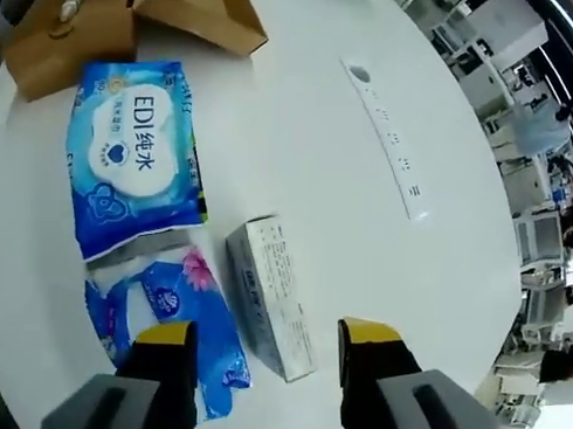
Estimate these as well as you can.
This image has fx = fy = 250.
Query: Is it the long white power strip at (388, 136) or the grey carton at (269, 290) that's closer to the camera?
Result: The grey carton
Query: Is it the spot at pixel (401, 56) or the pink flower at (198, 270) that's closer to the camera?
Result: The pink flower at (198, 270)
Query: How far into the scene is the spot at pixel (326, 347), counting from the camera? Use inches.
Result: 8.8 in
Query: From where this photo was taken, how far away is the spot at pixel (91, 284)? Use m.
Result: 0.136 m
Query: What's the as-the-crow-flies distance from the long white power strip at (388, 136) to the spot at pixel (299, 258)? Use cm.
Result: 23.6 cm
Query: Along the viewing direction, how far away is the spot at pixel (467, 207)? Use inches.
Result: 15.8 in
